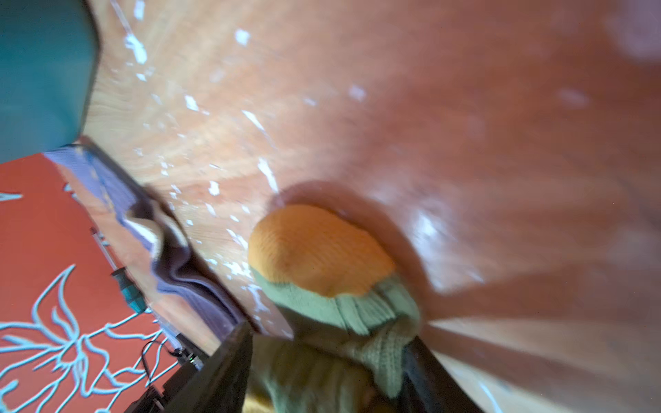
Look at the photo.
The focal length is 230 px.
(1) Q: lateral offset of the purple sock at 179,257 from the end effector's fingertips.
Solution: About 11.9 centimeters to the left, I think.
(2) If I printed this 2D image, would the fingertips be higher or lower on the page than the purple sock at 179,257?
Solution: In the 2D image, the fingertips appear lower than the purple sock at 179,257.
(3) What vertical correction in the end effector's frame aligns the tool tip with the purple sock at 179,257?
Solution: The gripper should go 4.1 centimeters down.
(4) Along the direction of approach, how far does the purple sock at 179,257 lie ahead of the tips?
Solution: Around 9.4 centimeters to go.
